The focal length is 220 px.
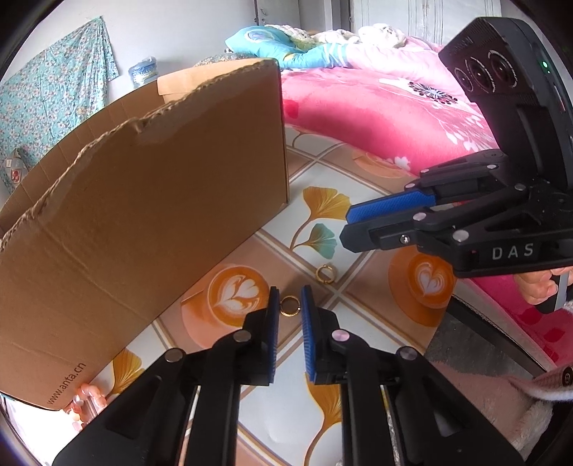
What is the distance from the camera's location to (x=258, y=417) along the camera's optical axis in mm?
88

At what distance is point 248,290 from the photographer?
13.7cm

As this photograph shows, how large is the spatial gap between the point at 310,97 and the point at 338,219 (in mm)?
255

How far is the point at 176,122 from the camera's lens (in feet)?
0.245

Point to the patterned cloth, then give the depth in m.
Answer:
(362, 323), 0.118 m

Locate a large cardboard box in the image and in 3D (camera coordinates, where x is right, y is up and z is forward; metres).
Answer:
(143, 215), at (-0.067, 0.012, 0.087)

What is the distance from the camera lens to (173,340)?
117 mm

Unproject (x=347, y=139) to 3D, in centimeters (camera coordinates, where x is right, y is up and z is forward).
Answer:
(8.8, 14.8, 28.6)

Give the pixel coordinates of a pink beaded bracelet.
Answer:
(84, 398)

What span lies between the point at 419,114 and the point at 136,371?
411 mm

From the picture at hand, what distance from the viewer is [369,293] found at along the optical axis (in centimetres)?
12.9

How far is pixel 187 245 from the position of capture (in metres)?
0.119

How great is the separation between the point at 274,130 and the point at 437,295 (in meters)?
0.151

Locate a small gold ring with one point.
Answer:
(290, 305)

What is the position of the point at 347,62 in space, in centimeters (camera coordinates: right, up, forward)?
(16.9, 49.8, 44.9)

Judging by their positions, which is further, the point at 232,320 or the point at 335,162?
the point at 335,162

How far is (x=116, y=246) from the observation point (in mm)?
81

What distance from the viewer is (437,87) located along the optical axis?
35.9 cm

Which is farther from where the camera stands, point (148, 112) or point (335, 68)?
point (335, 68)

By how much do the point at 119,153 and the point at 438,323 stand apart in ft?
0.623

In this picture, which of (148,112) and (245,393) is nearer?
(245,393)
